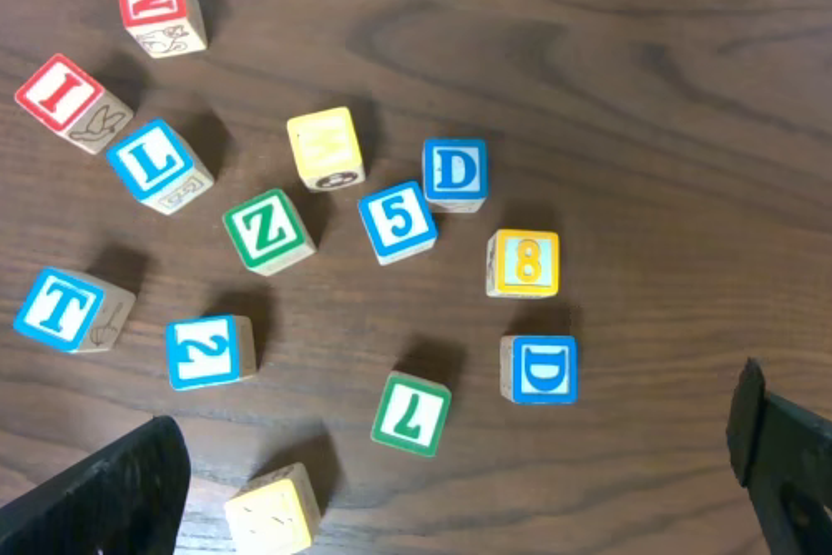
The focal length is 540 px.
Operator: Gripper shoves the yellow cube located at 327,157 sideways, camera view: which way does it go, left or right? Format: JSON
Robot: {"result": "left"}
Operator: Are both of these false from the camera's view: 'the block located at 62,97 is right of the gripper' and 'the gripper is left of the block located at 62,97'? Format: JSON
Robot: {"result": "yes"}
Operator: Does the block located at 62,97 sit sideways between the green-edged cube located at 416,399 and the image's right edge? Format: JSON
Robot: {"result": "no"}
